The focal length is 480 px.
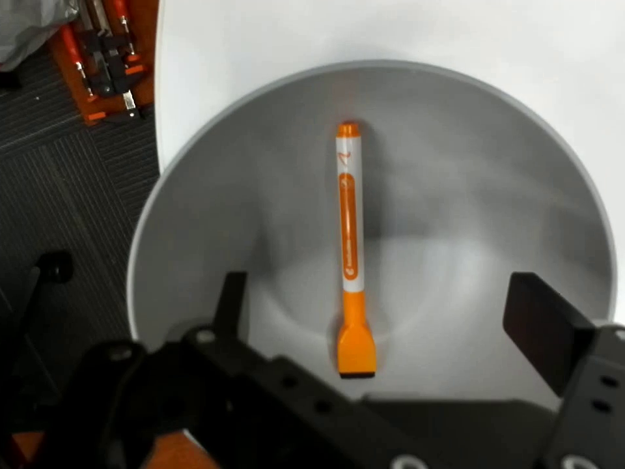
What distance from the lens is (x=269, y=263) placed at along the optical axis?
23.3cm

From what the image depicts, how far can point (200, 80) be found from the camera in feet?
0.689

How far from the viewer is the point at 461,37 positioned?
207 mm

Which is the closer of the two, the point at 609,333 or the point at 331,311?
the point at 609,333

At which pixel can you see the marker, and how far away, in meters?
(349, 227), 0.217 meters

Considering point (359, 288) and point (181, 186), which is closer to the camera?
point (181, 186)

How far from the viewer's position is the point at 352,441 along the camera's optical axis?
7.4 cm

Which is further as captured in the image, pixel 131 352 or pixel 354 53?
pixel 354 53

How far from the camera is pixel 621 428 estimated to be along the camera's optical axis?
8.1 cm

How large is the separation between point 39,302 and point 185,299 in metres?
1.009

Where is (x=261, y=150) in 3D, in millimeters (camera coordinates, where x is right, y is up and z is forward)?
(-20, 33, 188)

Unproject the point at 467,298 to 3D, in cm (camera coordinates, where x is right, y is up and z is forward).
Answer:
(7.4, -3.1, 23.4)

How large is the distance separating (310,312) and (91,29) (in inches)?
33.16

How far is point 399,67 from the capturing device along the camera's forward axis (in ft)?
0.477

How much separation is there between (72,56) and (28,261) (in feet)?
1.455

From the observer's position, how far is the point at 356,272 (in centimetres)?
22.5

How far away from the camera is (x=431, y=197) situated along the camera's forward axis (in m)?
0.225

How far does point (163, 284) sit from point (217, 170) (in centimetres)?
4.7
